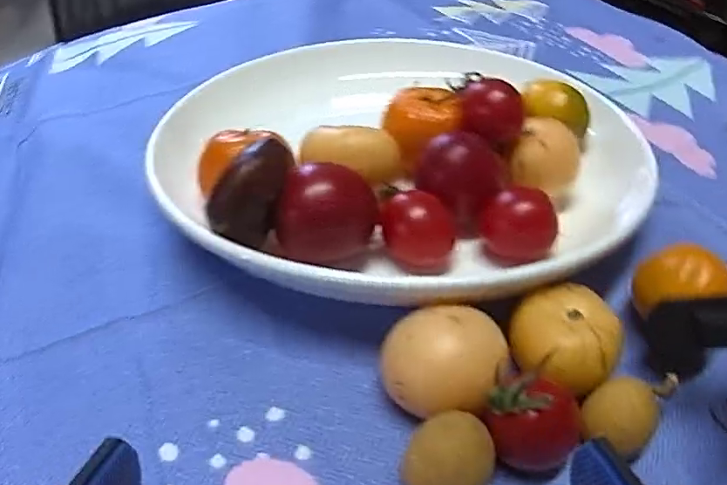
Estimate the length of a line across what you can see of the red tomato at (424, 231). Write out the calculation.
Physical size ≈ 2.8 cm
Endpoints: (383, 231), (455, 231)
Size in pixels = 455 − 383 = 72 px
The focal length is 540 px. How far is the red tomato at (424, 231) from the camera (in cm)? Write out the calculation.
Depth = focal length × physical size / size in pixels = 540 × 2.8 / 72 = 21.0 cm
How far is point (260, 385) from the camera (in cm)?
18.4
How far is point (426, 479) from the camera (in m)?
0.140
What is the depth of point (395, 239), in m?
0.202
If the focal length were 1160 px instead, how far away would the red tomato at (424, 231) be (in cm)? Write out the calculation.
Depth = focal length × physical size / size in pixels = 1160 × 2.8 / 72 = 45.1 cm
